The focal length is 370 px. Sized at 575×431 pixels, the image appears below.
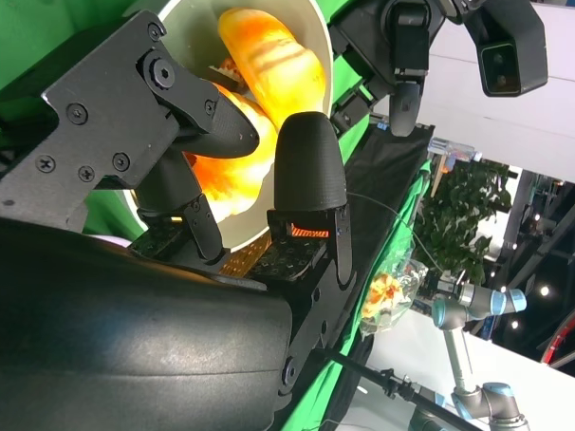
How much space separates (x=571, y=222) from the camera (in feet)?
17.69

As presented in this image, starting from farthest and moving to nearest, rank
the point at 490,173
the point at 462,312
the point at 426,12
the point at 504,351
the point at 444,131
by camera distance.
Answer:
1. the point at 490,173
2. the point at 444,131
3. the point at 504,351
4. the point at 462,312
5. the point at 426,12

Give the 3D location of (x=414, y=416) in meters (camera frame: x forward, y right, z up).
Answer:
(1.434, 0.503, -0.798)

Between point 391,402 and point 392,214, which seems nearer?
point 392,214

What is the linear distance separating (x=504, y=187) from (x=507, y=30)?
560.0 centimetres

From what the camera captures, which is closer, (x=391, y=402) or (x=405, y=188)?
(x=405, y=188)

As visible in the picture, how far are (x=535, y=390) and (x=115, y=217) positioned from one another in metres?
2.17

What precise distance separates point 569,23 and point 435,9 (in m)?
2.34

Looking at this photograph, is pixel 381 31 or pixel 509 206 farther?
pixel 509 206

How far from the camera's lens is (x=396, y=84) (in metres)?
0.31

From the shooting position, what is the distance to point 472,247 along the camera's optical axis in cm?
470.6

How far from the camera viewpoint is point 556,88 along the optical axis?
2250mm

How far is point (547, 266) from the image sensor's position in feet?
18.26

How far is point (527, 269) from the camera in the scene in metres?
5.66

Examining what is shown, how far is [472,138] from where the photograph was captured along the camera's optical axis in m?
2.84

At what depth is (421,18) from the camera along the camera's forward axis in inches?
11.82

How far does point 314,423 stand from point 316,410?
51 mm

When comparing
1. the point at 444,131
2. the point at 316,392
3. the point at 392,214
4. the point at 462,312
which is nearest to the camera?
the point at 316,392

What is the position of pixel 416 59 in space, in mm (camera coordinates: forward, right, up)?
(295, 104, 126)

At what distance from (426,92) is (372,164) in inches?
72.59

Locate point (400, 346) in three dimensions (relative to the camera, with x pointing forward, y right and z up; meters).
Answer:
(1.999, 0.623, -0.718)

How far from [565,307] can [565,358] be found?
74.2 cm

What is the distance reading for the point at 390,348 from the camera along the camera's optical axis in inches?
78.83
